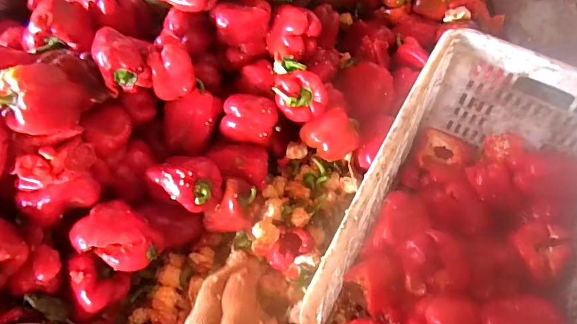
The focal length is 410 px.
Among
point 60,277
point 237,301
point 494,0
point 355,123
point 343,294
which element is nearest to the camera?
point 237,301

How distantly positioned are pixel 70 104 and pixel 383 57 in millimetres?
581

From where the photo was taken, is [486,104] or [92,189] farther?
[486,104]

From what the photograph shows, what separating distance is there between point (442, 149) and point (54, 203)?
66.2 cm

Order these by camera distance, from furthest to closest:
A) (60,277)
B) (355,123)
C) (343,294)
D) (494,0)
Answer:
(494,0), (355,123), (343,294), (60,277)

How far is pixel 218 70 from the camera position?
824 mm

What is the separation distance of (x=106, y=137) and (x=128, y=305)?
0.888 feet

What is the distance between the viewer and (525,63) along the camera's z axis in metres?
0.608

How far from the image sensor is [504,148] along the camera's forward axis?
0.719 metres

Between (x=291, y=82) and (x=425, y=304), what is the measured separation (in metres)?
0.421

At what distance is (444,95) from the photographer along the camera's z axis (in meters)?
0.742

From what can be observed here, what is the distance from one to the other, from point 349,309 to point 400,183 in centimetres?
26.6

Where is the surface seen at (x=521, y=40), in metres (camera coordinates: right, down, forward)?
(0.546, -0.284, 0.919)

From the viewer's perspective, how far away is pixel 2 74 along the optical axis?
23.06 inches

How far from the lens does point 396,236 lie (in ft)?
2.074

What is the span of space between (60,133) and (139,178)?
5.61 inches

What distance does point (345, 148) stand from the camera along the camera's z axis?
2.437 feet

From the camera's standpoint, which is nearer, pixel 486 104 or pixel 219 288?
pixel 219 288

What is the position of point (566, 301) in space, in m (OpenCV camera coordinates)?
(0.418, 0.209, 0.578)

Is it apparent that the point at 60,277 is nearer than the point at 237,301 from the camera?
No

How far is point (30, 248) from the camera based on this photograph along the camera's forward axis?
61.5 cm

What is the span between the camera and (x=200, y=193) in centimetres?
65.9

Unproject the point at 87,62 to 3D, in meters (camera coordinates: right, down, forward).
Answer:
(-0.308, -0.154, 0.679)
